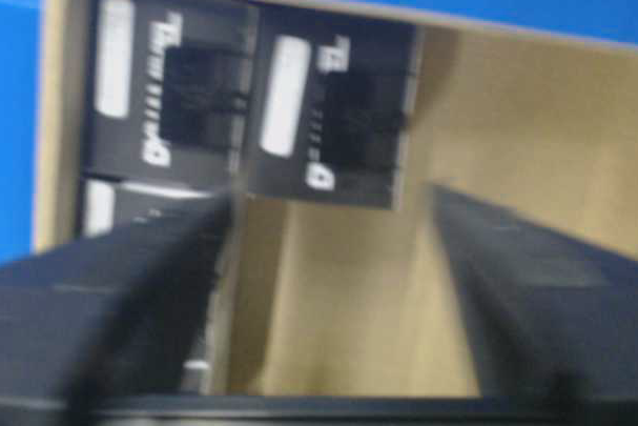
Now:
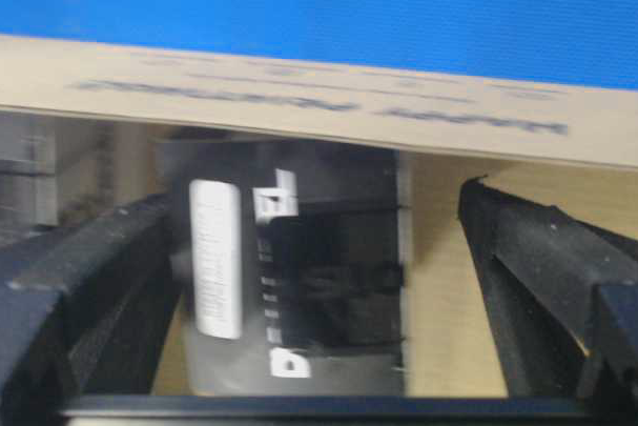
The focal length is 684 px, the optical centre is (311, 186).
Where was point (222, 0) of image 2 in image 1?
out of view
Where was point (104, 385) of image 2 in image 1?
on the gripper
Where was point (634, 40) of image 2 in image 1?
[610, 10]
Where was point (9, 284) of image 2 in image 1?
on the gripper
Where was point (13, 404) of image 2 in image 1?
on the gripper
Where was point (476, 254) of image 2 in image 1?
on the gripper
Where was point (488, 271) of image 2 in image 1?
on the gripper
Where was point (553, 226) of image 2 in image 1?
on the gripper
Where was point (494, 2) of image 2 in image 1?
out of view
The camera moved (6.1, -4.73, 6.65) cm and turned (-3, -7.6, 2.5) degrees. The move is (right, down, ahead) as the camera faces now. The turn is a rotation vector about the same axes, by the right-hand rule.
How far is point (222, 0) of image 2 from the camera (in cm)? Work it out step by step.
Same point in image 1: out of view, so can't triangulate
Depth ≈ 17.5 cm
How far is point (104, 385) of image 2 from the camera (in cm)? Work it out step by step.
Same point in image 1: it moves with the camera, so can't triangulate
Depth ≈ 11.6 cm
